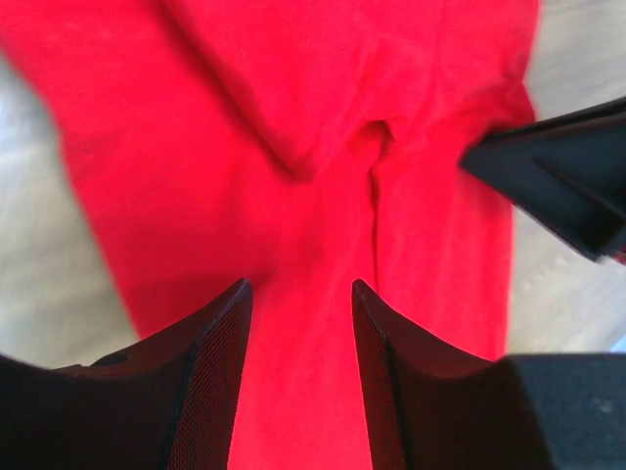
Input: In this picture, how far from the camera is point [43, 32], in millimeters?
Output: ~106 millimeters
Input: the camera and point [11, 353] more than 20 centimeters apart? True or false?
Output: False
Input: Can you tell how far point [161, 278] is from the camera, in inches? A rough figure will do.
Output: ~6 inches
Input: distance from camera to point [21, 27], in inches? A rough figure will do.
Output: ~4 inches
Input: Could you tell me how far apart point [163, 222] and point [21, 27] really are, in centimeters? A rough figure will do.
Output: ~7 centimeters
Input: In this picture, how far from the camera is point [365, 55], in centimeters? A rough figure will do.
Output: ~15 centimeters
